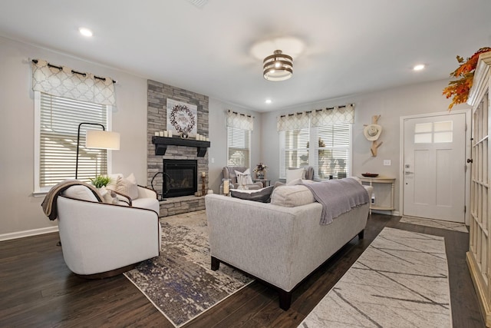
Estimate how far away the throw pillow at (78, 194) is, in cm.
193.1
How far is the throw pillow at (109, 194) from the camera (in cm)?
235.0
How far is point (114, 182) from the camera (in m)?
3.273
